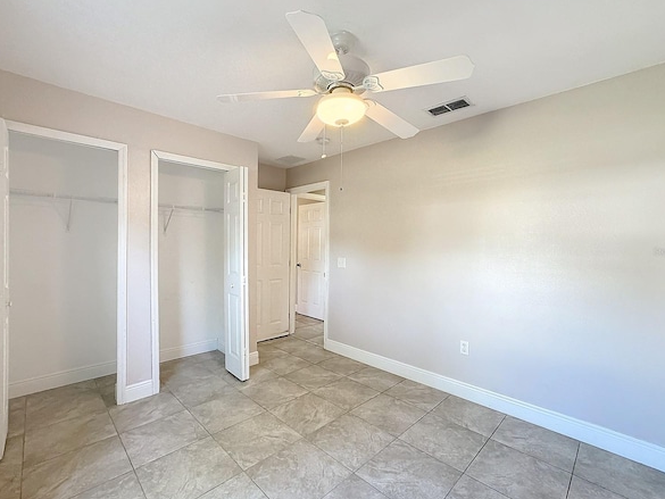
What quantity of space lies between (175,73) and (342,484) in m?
2.85

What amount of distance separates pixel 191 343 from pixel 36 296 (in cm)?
157

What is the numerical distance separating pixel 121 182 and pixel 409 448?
3100 mm

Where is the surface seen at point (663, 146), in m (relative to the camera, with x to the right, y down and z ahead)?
(2.10, -0.66, 1.92)

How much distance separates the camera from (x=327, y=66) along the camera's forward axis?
1.40 metres

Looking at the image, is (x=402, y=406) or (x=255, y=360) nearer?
(x=402, y=406)

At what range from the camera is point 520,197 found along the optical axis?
2482 millimetres

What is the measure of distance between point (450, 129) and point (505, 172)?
680 millimetres

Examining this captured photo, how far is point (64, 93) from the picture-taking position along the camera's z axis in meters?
2.31

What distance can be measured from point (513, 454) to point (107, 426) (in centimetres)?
296

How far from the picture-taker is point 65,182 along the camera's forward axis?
2.92 metres

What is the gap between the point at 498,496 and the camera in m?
1.71

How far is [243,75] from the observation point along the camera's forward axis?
209 centimetres

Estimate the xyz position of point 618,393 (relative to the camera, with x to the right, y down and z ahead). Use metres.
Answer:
(1.96, 0.99, 2.06)

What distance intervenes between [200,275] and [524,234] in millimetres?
3569

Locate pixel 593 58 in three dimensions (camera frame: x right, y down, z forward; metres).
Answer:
(1.62, -1.18, 1.87)

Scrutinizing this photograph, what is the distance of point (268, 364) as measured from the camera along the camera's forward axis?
3.52m

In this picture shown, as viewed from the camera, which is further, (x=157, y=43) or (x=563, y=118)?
(x=563, y=118)

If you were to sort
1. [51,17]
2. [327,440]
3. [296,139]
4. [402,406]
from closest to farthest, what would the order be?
[51,17]
[327,440]
[402,406]
[296,139]

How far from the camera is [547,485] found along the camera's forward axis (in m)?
1.78

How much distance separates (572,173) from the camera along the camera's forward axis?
224 cm

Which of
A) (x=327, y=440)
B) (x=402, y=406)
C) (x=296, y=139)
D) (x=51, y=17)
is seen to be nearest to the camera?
(x=51, y=17)

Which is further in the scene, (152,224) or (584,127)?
(152,224)
